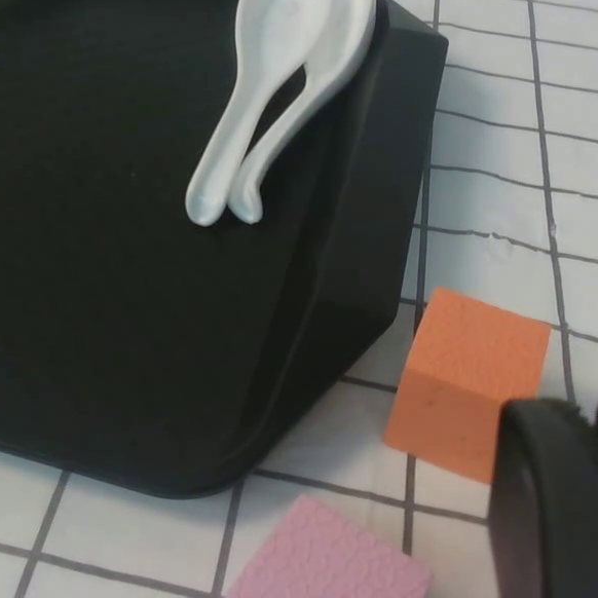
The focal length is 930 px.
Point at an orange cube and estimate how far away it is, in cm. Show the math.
Position in the image: (481, 344)
Opposite edges: (440, 466), (496, 307)
Size in pixels = sqrt((496 - 440)**2 + (466 - 307)**2) = 169 px
Real size ~ 5.0 cm
Depth = focal length * real size / size in pixels = 930 * 5.0 / 169 = 27.5 cm
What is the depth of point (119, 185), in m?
0.368
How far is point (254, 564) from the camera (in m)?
0.230
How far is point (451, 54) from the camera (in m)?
0.468
